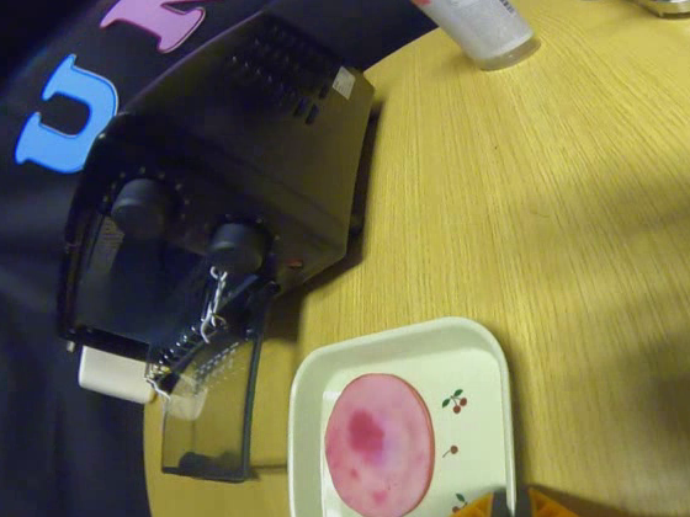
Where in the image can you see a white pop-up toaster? not in view
